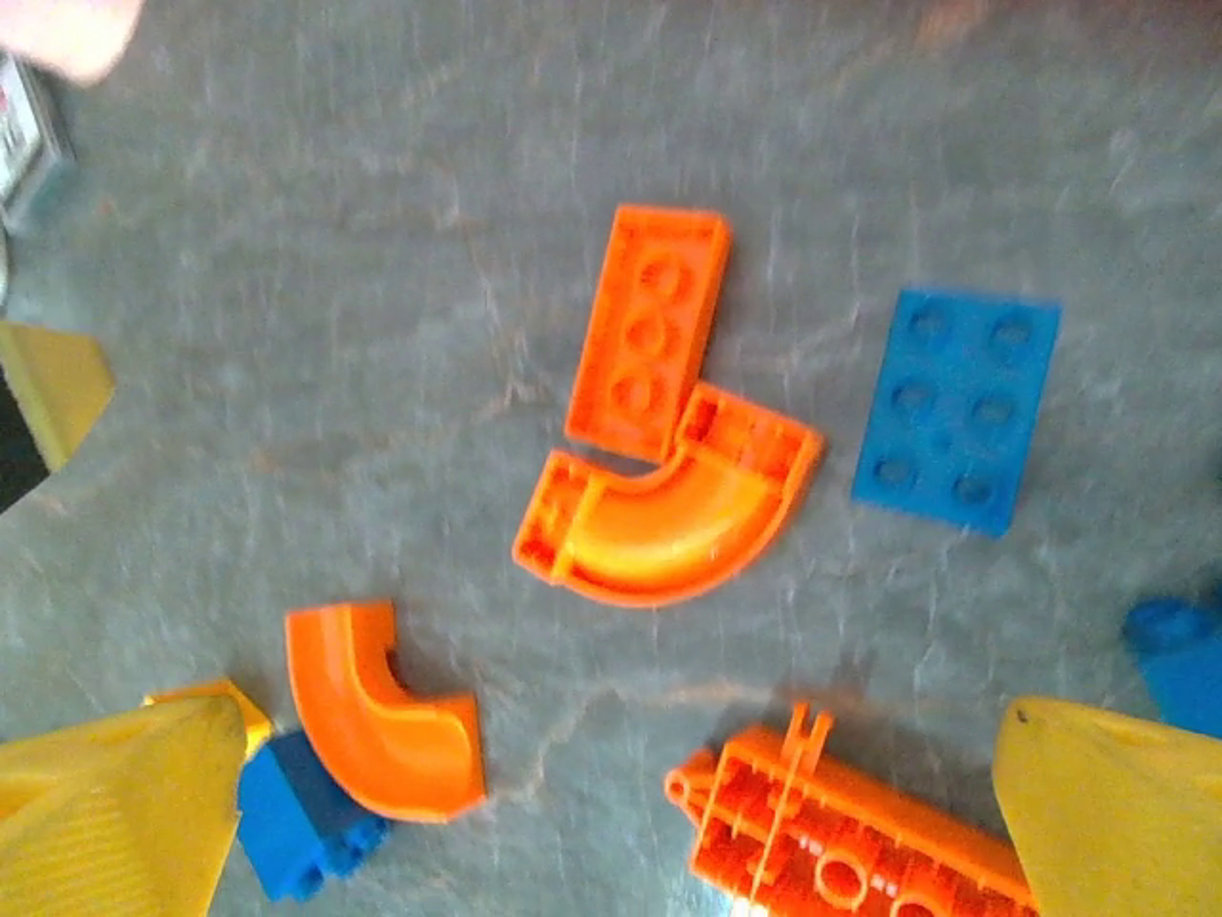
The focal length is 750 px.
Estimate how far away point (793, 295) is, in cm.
19.4
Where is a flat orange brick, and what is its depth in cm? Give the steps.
Pixel: (650, 335)
Edge pixels: (620, 452), (678, 209)
Apparent span = √((678 - 620)² + (452 - 209)²) = 250 px
True span ≈ 6.6 cm
Distance = focal length · true span / apparent span = 750 · 6.6 / 250 = 19.8 cm
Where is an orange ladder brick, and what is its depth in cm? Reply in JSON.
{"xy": [860, 841], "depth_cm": 16.1}
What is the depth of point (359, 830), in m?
0.23
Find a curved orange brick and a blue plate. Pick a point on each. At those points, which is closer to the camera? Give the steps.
Curved orange brick: pixel (669, 507), depth ≈ 19.4 cm
Blue plate: pixel (955, 407), depth ≈ 15.5 cm
Compare the depths: 15.5 < 19.4
Closer to the camera: blue plate
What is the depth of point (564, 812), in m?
0.22
